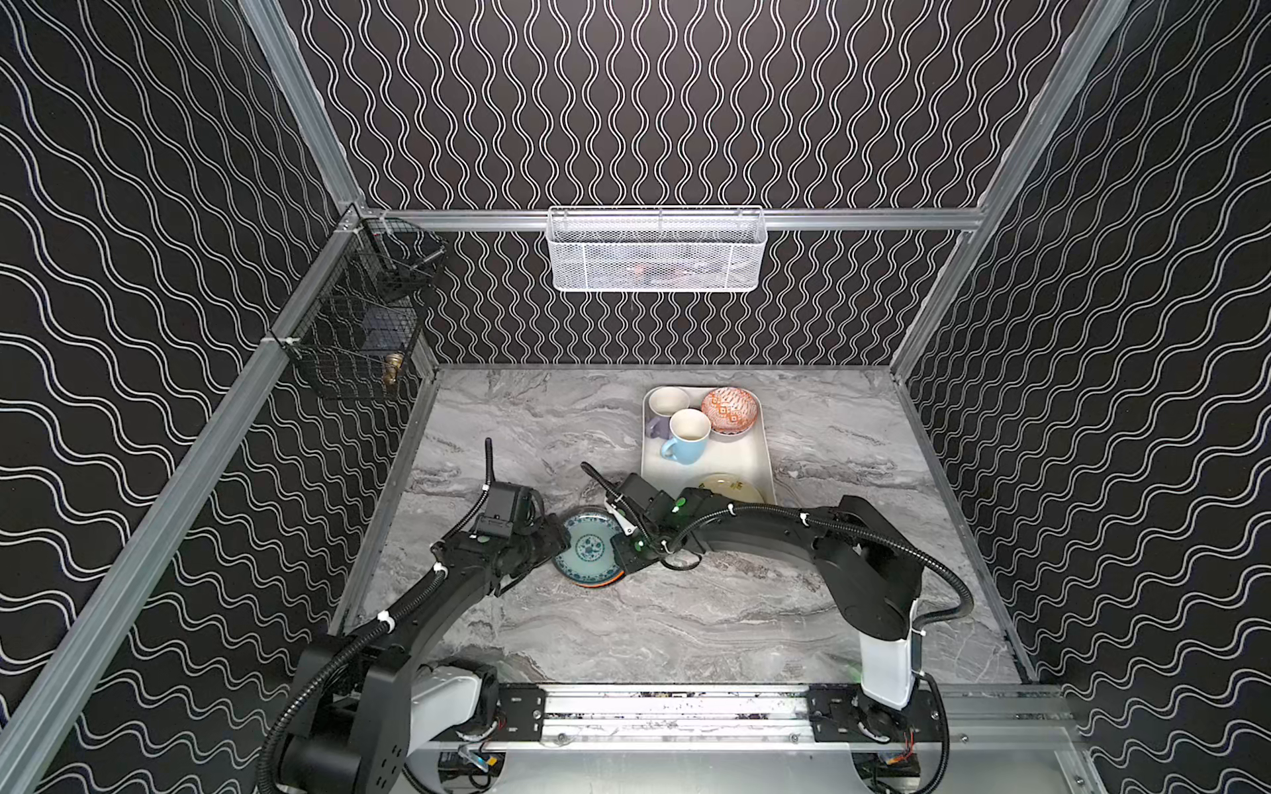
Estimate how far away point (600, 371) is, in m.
1.230
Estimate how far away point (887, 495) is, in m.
1.007
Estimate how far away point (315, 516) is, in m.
0.834
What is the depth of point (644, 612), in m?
0.862
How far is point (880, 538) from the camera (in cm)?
45.4
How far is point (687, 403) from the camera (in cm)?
103.9
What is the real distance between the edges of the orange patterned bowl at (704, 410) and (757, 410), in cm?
11.4
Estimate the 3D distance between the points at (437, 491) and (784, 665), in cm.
72.7
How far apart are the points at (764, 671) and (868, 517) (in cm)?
41.8
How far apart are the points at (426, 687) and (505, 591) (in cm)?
18.7
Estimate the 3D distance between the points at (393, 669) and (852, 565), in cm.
43.1
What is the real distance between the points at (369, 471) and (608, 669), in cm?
62.1
